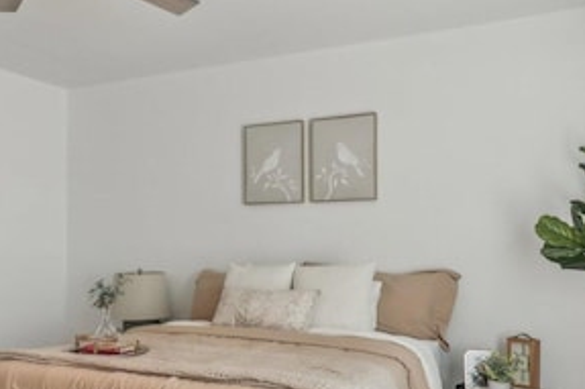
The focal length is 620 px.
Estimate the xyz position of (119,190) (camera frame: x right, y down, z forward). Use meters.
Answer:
(-1.34, -0.02, 4.74)

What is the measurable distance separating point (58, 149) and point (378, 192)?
2.63 m

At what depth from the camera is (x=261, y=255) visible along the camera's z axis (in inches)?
164

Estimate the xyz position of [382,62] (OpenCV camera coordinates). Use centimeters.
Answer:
(54, -80, 395)

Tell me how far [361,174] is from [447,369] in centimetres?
128

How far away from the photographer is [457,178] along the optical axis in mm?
3688

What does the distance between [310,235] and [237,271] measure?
562 mm

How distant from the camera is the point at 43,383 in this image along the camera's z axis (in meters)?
2.29

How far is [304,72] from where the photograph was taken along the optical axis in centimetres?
417

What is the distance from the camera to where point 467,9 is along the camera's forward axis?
3507mm

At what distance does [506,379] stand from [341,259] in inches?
49.1

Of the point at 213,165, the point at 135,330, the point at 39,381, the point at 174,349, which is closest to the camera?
the point at 39,381

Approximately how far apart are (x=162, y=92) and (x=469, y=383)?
116 inches

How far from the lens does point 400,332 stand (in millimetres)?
3393

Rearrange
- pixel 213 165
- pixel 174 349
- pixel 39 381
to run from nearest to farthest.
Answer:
pixel 39 381, pixel 174 349, pixel 213 165

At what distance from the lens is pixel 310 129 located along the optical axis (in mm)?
4106

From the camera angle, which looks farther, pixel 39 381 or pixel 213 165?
pixel 213 165

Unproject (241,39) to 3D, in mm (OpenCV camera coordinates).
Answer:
(-324, -942, 3924)

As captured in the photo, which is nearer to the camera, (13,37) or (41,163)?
(13,37)

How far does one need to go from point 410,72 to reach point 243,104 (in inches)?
45.7

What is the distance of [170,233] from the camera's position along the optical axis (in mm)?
4517

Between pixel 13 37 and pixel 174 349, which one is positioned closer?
pixel 174 349

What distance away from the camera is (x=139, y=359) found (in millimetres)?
2425
